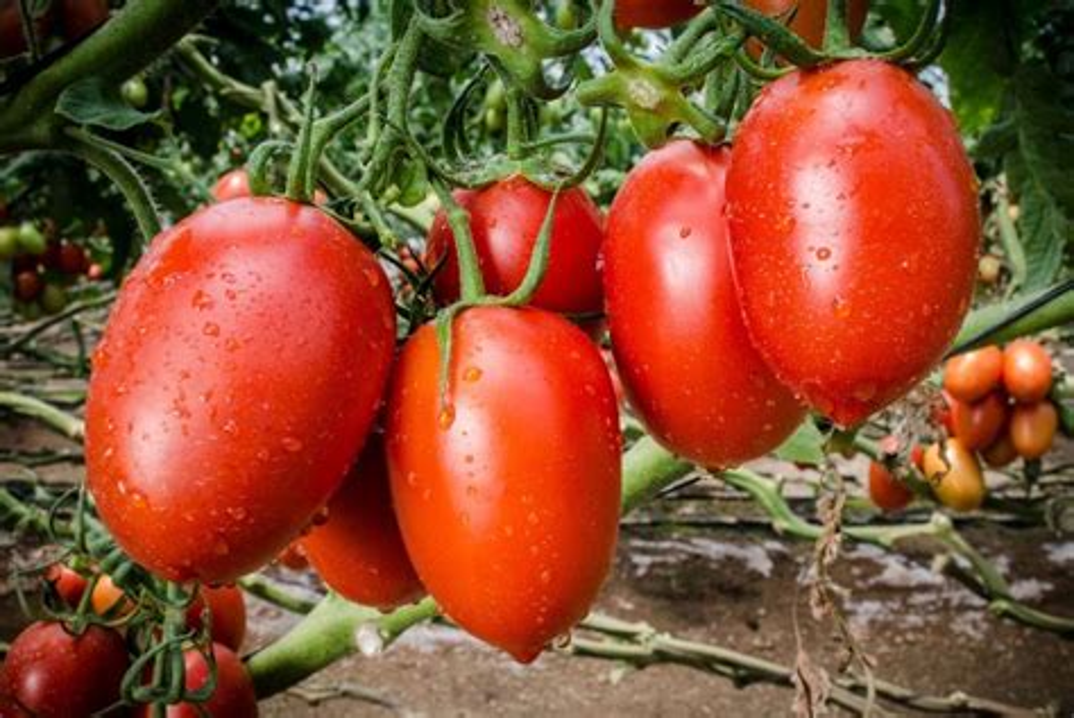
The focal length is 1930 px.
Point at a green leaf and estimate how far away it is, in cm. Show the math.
Position in the image: (98, 105)
Edges: (60, 96), (152, 118)
Apparent span = √((152 − 60)² + (118 − 96)²) = 95 px
Physical span ≈ 2.7 cm
Depth = focal length × physical span ÷ apparent span = 1930 × 2.7 ÷ 95 = 54.9 cm
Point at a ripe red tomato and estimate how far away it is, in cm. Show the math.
Position in the image: (236, 383)
Edges: (159, 574), (309, 207)
Apparent span = √((309 − 159)² + (574 − 207)²) = 396 px
Physical span ≈ 9.5 cm
Depth = focal length × physical span ÷ apparent span = 1930 × 9.5 ÷ 396 = 46.3 cm
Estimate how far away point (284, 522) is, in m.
0.466
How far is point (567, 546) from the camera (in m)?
0.470
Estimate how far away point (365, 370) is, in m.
0.472
